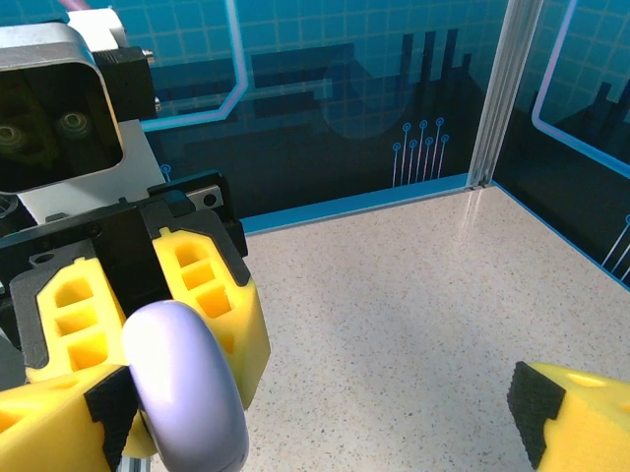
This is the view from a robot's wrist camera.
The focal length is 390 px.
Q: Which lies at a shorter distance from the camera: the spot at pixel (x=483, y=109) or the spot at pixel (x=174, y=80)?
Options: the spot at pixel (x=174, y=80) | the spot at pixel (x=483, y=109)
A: the spot at pixel (x=174, y=80)
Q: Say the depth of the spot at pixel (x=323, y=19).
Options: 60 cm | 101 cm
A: 60 cm
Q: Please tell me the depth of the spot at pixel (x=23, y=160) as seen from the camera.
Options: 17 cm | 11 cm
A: 11 cm
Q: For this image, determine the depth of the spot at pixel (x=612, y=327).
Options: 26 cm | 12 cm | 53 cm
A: 53 cm
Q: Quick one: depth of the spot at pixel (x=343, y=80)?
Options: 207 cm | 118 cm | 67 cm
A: 67 cm
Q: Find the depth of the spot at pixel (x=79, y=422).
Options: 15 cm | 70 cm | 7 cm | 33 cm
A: 7 cm
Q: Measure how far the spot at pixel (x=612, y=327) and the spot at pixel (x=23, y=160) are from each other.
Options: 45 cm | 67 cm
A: 67 cm
